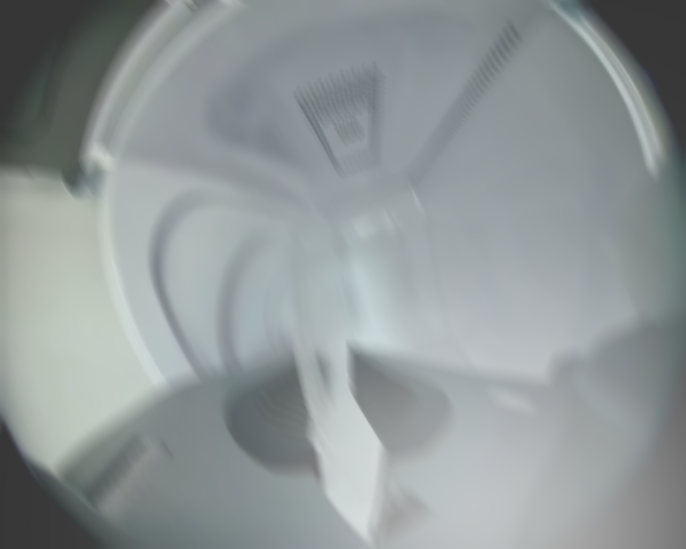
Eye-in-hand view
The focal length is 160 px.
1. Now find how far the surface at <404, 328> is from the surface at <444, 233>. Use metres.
~0.182 m
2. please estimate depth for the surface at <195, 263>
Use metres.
~0.070 m
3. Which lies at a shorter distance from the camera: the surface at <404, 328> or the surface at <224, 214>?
the surface at <224, 214>
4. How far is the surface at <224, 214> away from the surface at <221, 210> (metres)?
~0.004 m
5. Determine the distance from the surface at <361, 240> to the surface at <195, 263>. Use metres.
~0.243 m
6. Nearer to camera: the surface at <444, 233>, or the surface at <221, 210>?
the surface at <221, 210>
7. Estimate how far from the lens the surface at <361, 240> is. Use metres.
~0.277 m
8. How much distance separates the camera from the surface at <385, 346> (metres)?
~0.295 m
